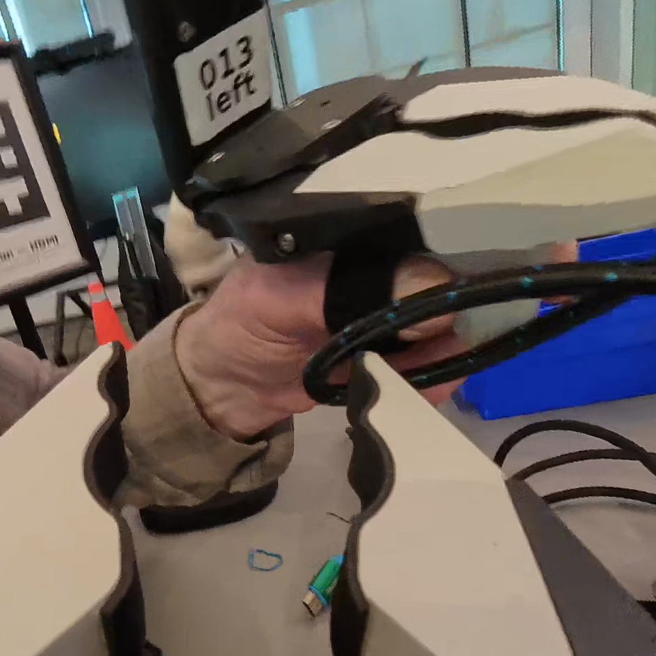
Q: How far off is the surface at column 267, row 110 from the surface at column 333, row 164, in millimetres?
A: 74 millimetres.
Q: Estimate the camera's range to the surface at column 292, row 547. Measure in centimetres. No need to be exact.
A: 40 centimetres.
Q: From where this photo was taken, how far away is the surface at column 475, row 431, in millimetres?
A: 530 millimetres.
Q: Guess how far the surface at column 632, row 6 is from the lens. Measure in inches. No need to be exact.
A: 192 inches.
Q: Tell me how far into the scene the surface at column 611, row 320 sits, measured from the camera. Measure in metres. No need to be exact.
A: 0.51 metres.
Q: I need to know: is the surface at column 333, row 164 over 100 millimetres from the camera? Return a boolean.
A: True
